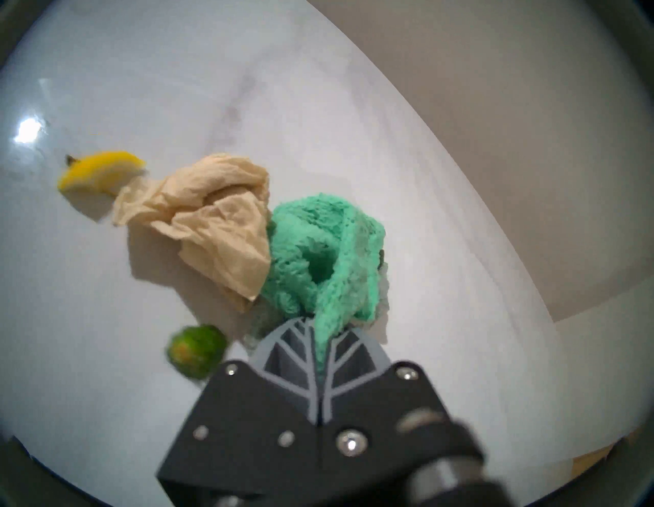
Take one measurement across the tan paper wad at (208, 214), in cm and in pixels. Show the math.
Physical size ≈ 4.7 cm
Edges: (180, 256), (247, 158)
Size in pixels = √((247 - 180)² + (256 - 158)²) = 119 px
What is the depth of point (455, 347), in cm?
20.9
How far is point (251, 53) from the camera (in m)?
0.221
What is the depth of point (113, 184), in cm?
9.3
